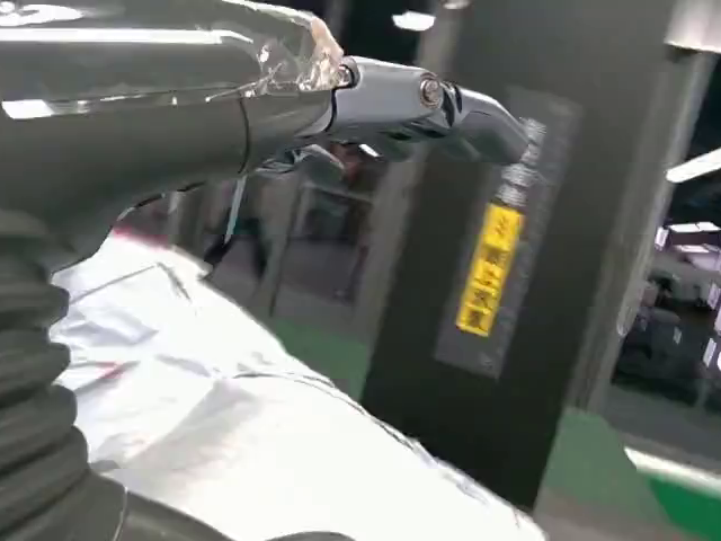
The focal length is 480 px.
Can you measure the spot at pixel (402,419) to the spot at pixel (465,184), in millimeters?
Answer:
Approximately 184 millimeters
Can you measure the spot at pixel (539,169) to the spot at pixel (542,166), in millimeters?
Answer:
Approximately 3 millimeters
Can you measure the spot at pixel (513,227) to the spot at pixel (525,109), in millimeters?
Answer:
Approximately 83 millimeters
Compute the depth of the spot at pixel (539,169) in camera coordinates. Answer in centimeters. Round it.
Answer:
Approximately 33 centimeters
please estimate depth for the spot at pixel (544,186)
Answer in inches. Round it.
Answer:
Approximately 13 inches
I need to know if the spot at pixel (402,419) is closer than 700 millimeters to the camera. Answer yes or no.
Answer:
Yes
